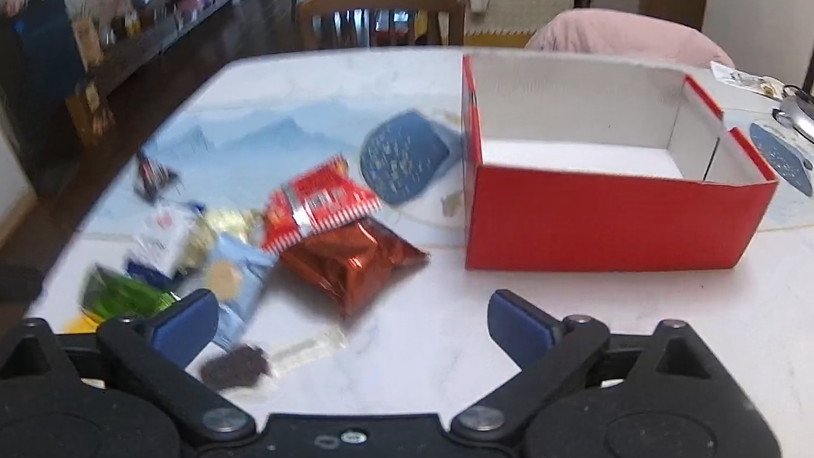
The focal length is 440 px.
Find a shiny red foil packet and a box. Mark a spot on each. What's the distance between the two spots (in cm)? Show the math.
Shiny red foil packet: at (352, 262), depth ≈ 30.5 cm
Box: at (675, 203), depth ≈ 26.3 cm
Offset across the image ≈ 24.4 cm
Depth offset = 30.5 - 26.3 = 4.2 cm
Total distance = √(offset across the image² + depth offset²) = √(24.4² + 4.2²) = 24.8 cm
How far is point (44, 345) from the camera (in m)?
0.068
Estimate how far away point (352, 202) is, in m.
0.349
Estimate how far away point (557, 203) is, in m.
0.286
